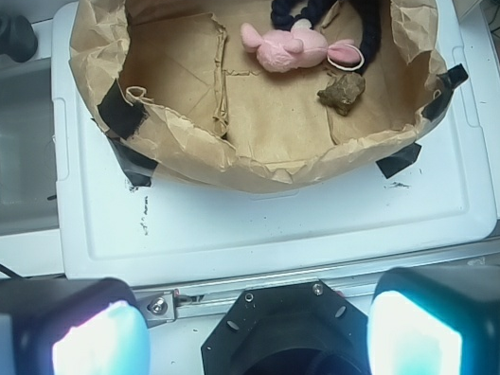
Turning the photo upside down by spinning it 180 degrees, on which side would the rock appear, left or right?
=> left
Gust hitting the rock on its outward-facing side: would it move left or right in the photo?
=> left
